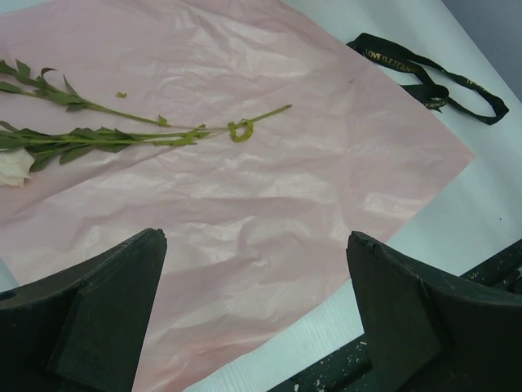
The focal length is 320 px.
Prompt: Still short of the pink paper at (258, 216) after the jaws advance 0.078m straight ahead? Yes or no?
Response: yes

